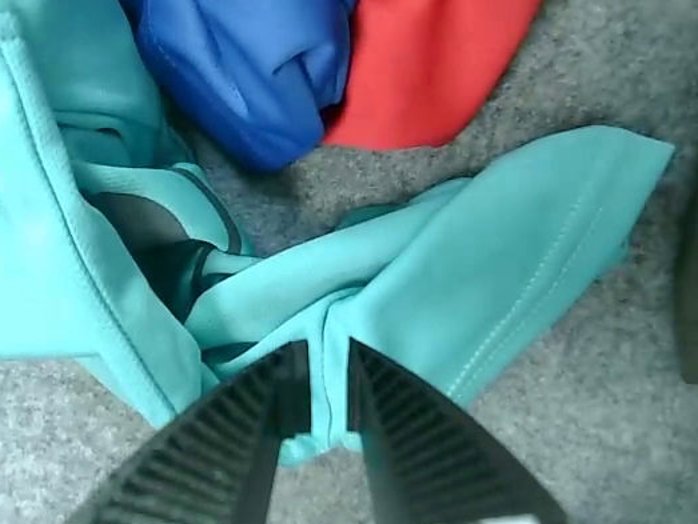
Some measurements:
Taking the red shirt seen at column 446, row 30 as the reference, the spot at pixel column 250, row 323 is farther away by 2.5 centimetres.
From where the picture was taken, the teal shirt seen at column 505, row 276 is about 17.0 centimetres away.
Comparing the spot at pixel column 263, row 135 with the blue shirt seen at column 252, row 43, the object at greater depth is the spot at pixel column 263, row 135.
The distance between the lens and the spot at pixel column 256, row 110 is 16.0 centimetres.
